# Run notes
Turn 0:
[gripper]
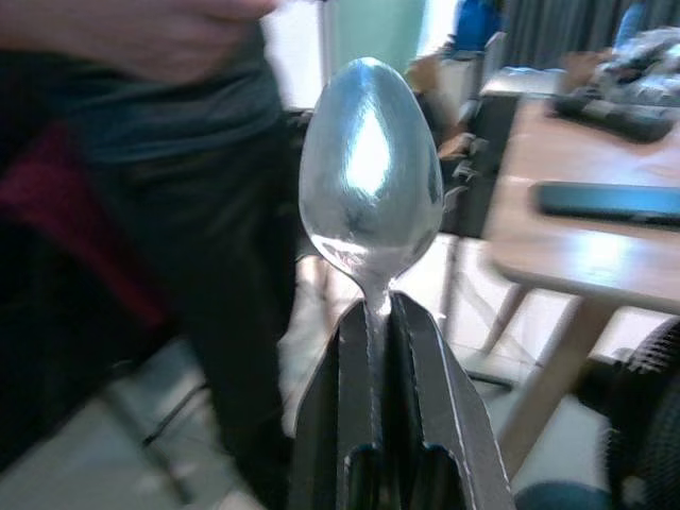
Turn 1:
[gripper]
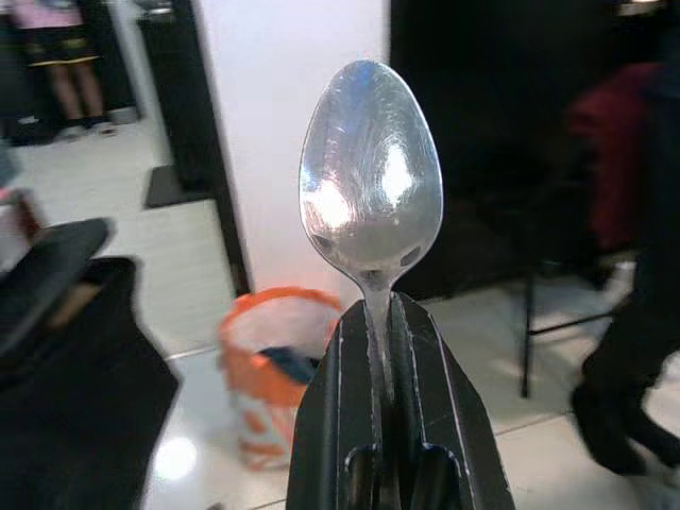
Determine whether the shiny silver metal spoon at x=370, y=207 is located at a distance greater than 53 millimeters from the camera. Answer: Yes.
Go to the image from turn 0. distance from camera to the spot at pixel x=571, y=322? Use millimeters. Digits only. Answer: 514
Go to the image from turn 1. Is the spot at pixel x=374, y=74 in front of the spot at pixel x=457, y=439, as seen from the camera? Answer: No.
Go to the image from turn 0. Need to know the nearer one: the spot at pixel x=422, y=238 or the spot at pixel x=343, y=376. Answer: spot at pixel x=343, y=376
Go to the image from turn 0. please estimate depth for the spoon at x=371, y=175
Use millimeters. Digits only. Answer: 116
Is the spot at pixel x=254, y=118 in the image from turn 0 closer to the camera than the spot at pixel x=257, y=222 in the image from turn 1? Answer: Yes.
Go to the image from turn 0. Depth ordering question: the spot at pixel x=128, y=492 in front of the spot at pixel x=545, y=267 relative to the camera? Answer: No.
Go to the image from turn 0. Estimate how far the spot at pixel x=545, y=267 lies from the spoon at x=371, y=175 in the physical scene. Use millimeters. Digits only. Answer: 341
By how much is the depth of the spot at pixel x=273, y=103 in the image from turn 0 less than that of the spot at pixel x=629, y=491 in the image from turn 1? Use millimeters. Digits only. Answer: 259
